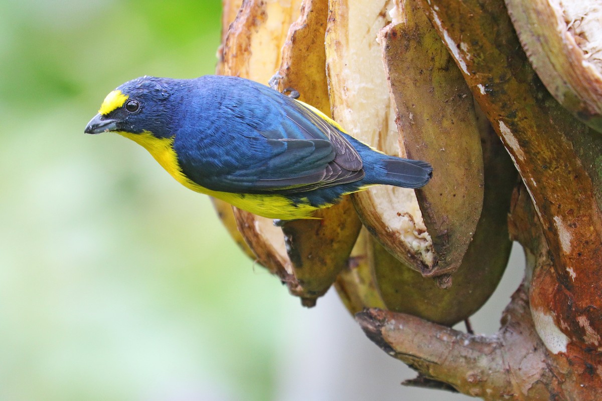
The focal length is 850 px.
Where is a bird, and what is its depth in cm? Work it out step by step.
Pixel: (250, 145)
Edges: (101, 106), (421, 186)
Apparent size = sqrt((421 - 101)^2 + (186 - 106)^2) = 330 px
Actual size ≈ 10.3 cm
Distance = focal length * actual size / apparent size = 850 * 10.3 / 330 = 26.5 cm
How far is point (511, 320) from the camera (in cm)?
24.4
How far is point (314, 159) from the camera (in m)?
0.259
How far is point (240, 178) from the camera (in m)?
0.264
